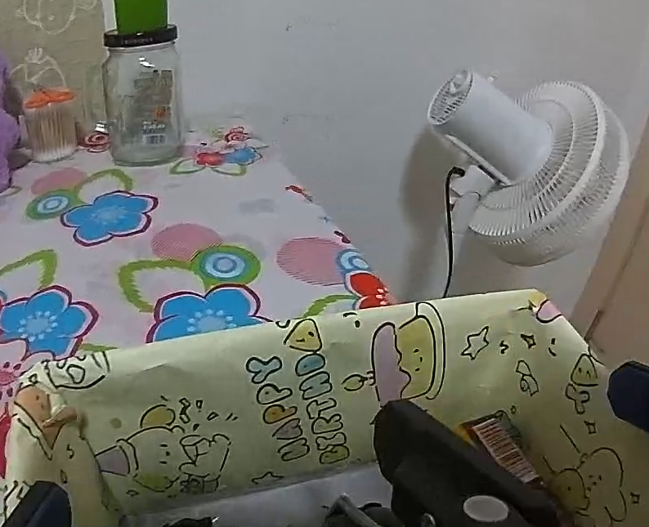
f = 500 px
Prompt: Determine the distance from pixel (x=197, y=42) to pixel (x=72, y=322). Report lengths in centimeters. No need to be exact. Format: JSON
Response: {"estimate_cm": 42}

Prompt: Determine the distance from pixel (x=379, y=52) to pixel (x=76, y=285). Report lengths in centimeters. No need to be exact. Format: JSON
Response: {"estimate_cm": 54}

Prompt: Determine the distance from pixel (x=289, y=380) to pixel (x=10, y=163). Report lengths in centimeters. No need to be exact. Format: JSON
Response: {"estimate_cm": 46}

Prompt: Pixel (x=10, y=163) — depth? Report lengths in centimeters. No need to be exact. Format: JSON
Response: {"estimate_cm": 46}

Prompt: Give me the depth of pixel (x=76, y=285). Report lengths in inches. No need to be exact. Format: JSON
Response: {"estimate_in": 12}

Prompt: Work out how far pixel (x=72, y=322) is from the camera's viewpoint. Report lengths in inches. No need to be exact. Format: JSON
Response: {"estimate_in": 11}

